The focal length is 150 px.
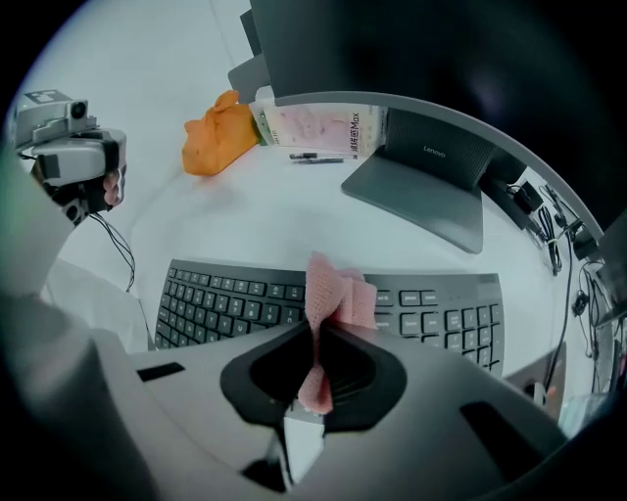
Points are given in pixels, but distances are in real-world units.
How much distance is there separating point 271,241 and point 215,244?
0.103m

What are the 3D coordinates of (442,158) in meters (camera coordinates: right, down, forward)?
(0.202, -0.144, 0.170)

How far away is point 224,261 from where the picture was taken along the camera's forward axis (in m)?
0.189

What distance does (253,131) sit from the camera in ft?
1.204

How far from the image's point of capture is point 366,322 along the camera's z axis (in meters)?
0.113

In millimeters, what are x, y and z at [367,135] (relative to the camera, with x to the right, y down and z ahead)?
(98, -211, 227)

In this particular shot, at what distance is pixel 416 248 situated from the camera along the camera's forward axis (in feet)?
0.507

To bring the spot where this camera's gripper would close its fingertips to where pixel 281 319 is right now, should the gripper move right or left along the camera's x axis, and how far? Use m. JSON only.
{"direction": "left", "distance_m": 0.022}

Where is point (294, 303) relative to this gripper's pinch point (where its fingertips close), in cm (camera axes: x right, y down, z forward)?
(-1.1, -0.5, 1.8)

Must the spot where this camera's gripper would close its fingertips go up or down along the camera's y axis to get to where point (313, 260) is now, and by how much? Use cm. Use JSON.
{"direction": "up", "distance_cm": 4.4}

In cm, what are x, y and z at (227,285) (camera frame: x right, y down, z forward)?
(-9.2, 3.8, 14.1)

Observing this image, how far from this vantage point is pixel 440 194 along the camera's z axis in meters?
0.179

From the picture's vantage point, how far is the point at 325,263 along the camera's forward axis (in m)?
0.113

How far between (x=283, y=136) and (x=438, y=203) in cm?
36.8

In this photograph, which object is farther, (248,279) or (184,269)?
(184,269)

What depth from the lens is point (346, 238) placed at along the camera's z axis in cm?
17.7

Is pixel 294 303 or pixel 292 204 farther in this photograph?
pixel 292 204

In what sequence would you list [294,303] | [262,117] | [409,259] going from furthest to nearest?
[262,117], [409,259], [294,303]

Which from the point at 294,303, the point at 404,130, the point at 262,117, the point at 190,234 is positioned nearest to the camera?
the point at 294,303

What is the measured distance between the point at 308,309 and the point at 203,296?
130mm

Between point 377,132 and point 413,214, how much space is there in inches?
6.86

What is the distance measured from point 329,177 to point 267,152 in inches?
9.09

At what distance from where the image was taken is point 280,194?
0.242 metres

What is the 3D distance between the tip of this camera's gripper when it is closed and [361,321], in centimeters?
4.6

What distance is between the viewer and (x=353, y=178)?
0.724 ft

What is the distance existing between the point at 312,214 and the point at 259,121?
1.084 ft

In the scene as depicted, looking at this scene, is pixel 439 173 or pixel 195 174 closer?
pixel 439 173
